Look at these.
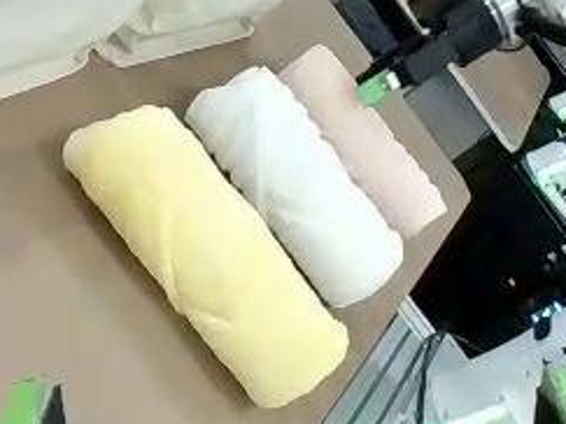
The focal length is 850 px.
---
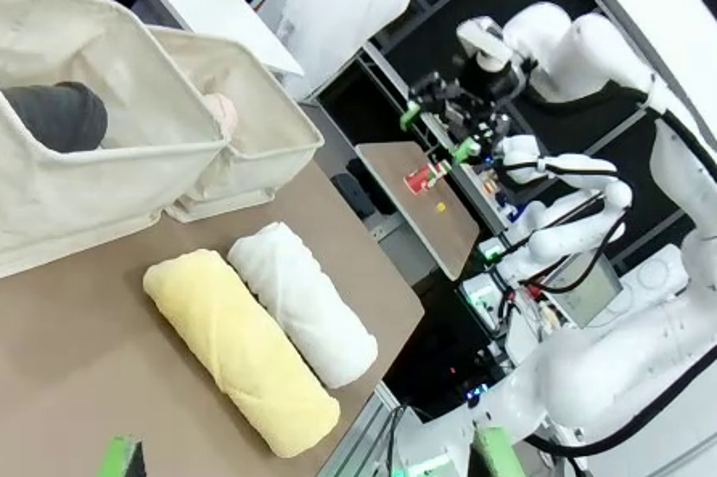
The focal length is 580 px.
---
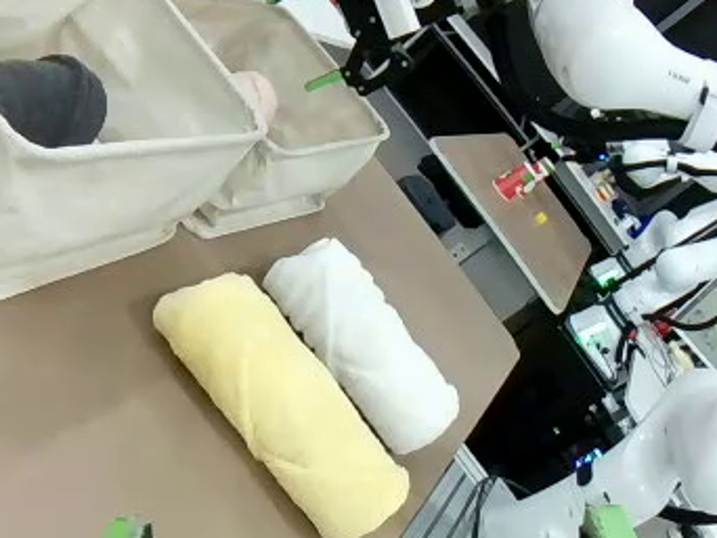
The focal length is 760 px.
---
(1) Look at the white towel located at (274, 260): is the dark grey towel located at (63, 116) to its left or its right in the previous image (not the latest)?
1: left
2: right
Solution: 1
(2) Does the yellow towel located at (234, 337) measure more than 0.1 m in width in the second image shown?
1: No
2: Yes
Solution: 1
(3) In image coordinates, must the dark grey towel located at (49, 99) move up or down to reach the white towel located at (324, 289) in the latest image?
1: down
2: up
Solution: 1
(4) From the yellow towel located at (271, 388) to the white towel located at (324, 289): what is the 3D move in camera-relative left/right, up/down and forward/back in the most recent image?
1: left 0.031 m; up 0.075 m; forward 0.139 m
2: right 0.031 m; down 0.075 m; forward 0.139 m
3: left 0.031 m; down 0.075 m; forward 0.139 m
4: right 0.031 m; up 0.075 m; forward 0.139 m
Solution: 4
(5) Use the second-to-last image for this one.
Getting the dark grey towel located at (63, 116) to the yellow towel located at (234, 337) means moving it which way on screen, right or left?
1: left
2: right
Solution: 2
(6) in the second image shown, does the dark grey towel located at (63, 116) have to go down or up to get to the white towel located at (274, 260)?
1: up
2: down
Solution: 2
